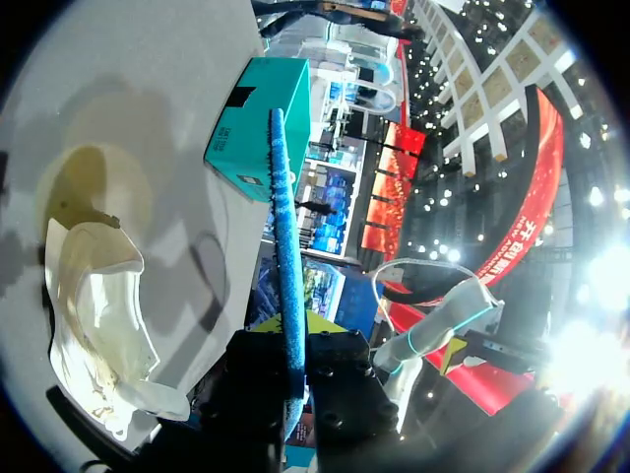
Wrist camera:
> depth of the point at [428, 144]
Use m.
6.01 m
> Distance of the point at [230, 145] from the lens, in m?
0.35 m
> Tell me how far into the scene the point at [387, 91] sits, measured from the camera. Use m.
4.66 m
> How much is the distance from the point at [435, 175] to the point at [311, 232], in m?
4.62 m
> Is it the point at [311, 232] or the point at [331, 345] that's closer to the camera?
the point at [331, 345]
